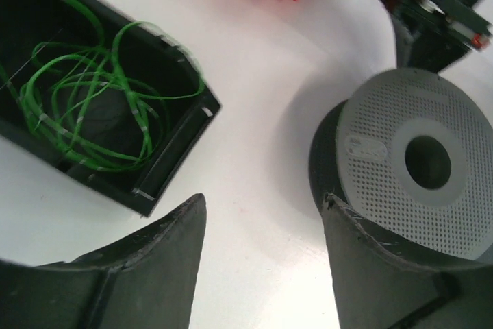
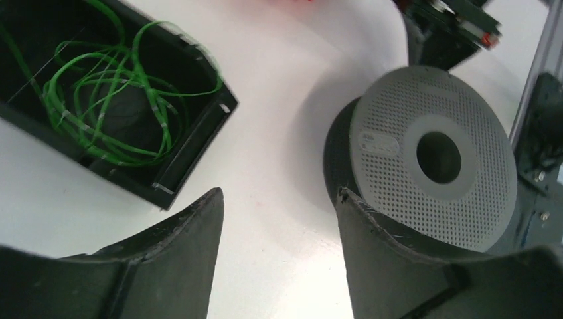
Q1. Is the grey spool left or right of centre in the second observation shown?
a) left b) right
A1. b

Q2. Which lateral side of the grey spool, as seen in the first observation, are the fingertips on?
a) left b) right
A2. a

